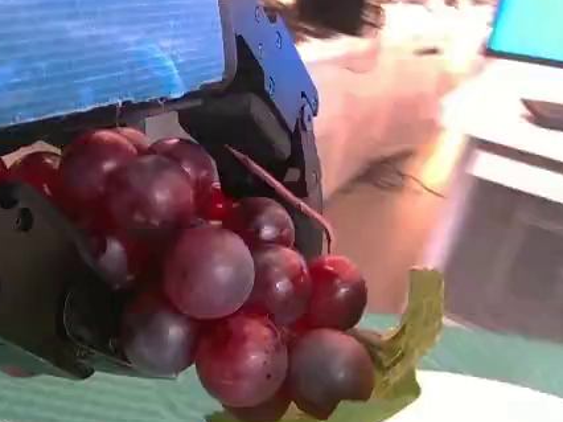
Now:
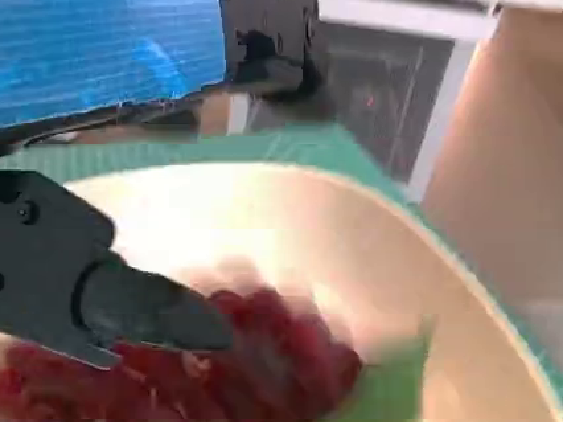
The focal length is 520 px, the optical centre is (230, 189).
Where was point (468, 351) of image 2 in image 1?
out of view
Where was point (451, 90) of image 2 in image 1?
out of view
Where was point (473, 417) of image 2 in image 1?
out of view
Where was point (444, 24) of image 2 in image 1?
out of view
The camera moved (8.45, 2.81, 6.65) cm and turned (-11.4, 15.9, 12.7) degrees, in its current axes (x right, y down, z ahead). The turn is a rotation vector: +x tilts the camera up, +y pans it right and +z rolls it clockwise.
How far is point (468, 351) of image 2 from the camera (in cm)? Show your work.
Same point in image 1: out of view, so can't triangulate
Depth by eye ≈ 22.5 cm
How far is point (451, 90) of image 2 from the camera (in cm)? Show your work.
Same point in image 1: out of view, so can't triangulate
Depth by eye ≈ 131.0 cm
